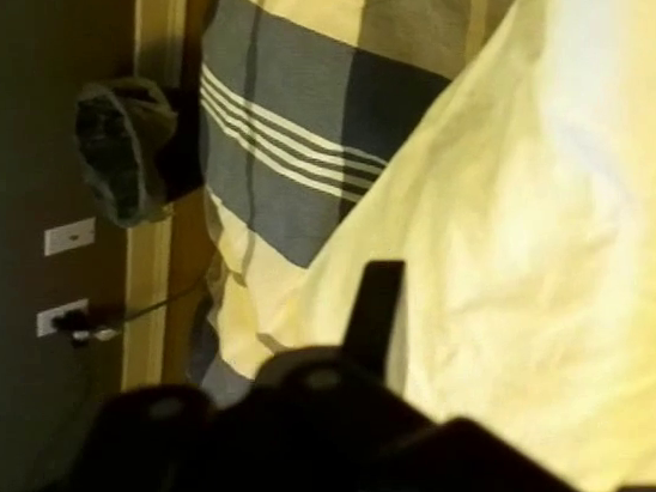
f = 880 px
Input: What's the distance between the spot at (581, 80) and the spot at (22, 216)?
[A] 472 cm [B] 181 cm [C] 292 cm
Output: B
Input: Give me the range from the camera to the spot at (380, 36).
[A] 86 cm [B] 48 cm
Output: B
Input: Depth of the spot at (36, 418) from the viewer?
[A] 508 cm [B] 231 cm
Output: B
